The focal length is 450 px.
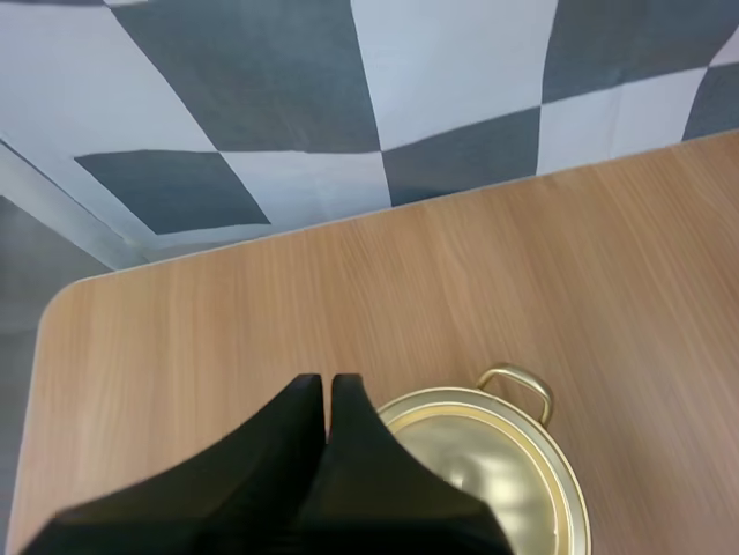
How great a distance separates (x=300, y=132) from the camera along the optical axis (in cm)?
40.5

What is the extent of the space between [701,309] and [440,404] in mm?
259

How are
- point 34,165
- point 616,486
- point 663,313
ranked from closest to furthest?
1. point 616,486
2. point 663,313
3. point 34,165

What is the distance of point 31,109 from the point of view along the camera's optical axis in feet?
1.255

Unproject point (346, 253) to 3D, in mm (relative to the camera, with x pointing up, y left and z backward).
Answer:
(23, 32, -463)

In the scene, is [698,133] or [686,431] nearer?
[686,431]

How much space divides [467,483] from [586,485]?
0.346 feet

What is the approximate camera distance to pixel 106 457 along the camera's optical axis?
1.335 ft

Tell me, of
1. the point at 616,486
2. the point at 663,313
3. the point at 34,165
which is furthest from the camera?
the point at 34,165

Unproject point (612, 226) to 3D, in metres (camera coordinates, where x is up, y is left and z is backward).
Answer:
(0.050, -0.231, -0.439)

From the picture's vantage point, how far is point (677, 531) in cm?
32.9

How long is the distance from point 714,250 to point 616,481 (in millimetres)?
235

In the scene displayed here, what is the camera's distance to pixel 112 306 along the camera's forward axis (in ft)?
1.551

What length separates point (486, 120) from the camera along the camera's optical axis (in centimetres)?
42.0

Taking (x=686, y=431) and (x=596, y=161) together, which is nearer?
(x=686, y=431)

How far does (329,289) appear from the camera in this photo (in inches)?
17.69

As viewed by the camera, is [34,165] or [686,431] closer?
[686,431]

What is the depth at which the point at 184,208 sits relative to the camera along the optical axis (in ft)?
1.709

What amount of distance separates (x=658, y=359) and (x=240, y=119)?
1.366ft

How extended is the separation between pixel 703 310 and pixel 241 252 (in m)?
0.446

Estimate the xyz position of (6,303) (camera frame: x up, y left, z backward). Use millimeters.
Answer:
(-85, 1170, -1401)

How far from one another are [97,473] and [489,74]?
0.496 meters

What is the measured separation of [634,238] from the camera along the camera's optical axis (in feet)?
1.410
